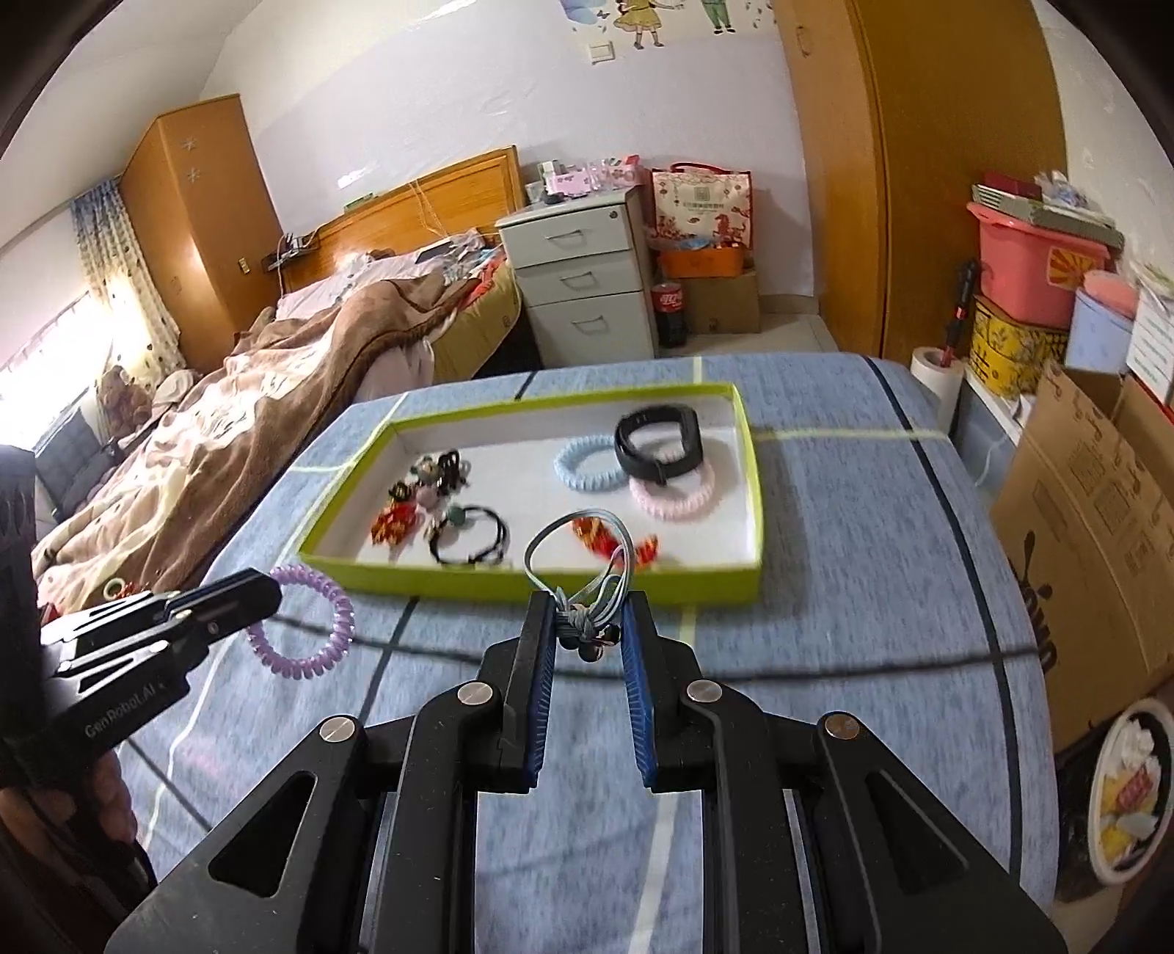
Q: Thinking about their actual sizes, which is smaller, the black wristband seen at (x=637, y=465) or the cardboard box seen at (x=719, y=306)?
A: The black wristband.
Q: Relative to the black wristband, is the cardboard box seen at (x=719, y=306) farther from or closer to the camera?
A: Farther.
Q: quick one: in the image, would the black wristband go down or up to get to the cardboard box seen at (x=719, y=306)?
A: Up.
